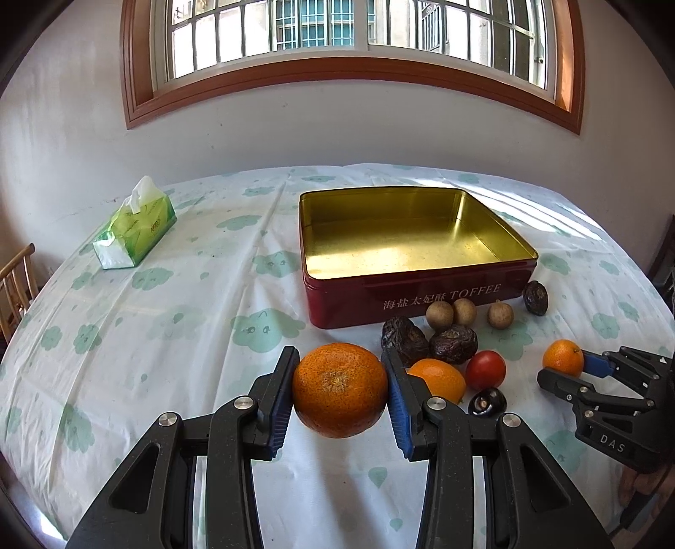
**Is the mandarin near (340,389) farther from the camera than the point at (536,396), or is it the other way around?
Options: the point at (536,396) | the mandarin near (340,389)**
the point at (536,396)

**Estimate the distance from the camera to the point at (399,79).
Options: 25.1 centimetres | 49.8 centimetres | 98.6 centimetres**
49.8 centimetres

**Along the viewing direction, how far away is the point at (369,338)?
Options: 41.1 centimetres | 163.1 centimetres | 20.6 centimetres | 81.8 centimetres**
20.6 centimetres

